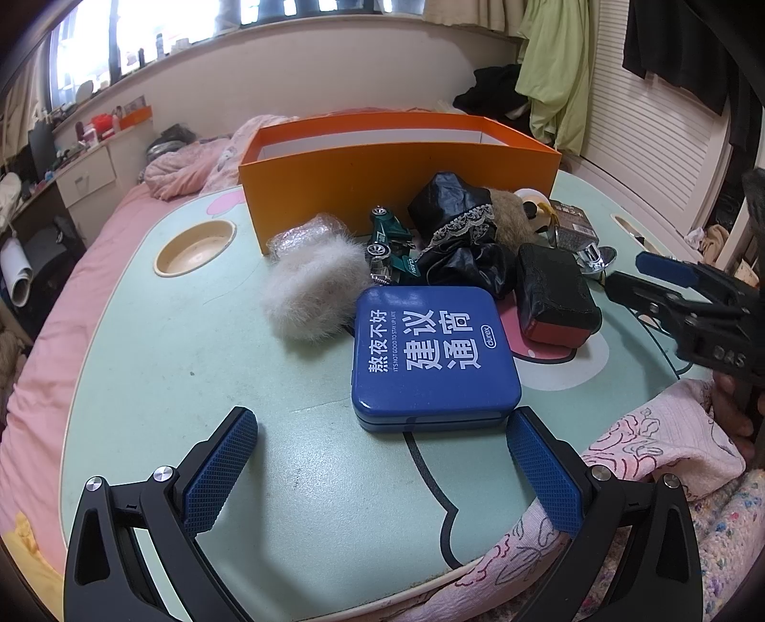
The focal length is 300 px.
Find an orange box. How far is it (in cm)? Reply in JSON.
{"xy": [341, 165], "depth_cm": 16.2}
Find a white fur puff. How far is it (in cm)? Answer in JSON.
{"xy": [311, 290], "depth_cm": 13.1}
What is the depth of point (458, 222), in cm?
15.1
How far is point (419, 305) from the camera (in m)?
0.129
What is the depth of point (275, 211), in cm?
16.8
